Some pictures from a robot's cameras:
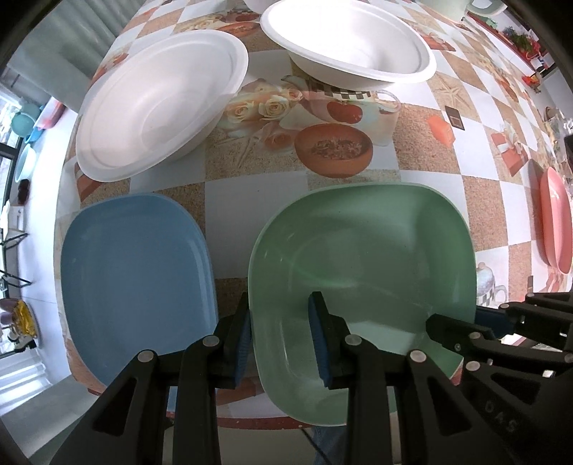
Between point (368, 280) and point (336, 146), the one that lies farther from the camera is point (336, 146).
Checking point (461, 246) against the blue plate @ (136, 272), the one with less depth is point (461, 246).
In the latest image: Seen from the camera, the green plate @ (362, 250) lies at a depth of eleven centimetres.
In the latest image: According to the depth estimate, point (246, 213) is fourteen centimetres from the camera.
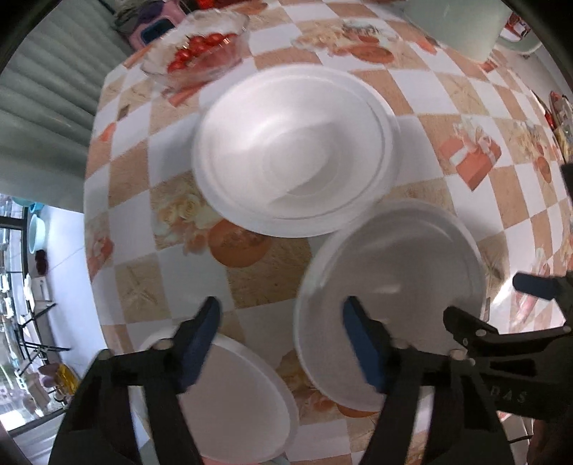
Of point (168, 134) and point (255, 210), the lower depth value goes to point (255, 210).
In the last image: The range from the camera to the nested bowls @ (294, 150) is fourteen centimetres.
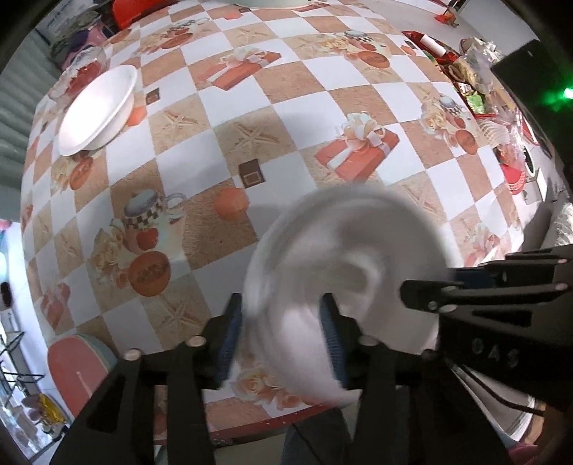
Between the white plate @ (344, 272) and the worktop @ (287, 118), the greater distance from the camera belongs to the worktop.
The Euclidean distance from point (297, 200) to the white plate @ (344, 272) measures eight centimetres.
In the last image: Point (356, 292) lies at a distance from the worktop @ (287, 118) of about eighteen centimetres.
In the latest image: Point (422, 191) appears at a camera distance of twenty centimetres.
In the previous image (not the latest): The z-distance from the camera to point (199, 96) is sixteen centimetres.
